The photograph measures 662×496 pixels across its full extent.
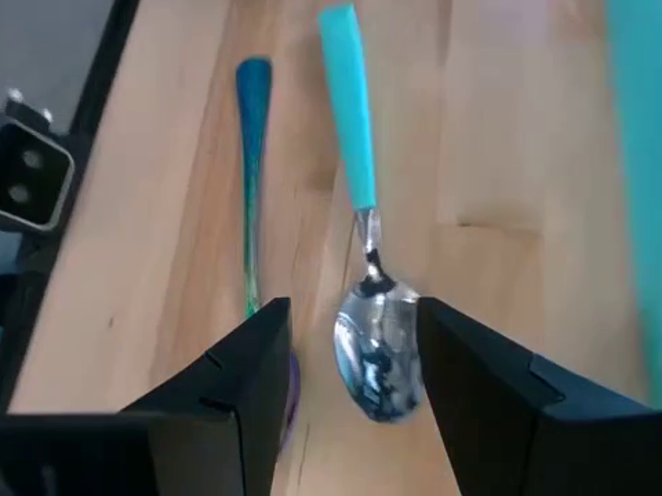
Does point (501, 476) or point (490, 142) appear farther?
point (490, 142)

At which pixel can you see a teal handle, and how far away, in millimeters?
(359, 207), 194 millimeters

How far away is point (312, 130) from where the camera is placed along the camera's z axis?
0.217m

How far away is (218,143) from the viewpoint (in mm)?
226

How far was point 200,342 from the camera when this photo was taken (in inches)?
7.73

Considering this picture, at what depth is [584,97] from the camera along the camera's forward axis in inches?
7.60

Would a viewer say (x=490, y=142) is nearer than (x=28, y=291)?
Yes

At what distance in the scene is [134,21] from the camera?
0.876ft

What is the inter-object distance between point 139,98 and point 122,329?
0.129m

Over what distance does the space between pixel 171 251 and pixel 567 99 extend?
19.1 cm

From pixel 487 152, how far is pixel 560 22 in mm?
73

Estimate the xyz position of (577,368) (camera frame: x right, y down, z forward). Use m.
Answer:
(0.089, 0.044, 0.163)

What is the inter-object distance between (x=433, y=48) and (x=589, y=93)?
0.072m

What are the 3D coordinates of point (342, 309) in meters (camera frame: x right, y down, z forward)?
(0.005, 0.025, 0.181)

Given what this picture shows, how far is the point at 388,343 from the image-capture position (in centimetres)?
16.4

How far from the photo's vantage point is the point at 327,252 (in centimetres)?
19.6

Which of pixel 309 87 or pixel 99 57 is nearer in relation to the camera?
pixel 309 87

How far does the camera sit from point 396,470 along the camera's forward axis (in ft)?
0.543
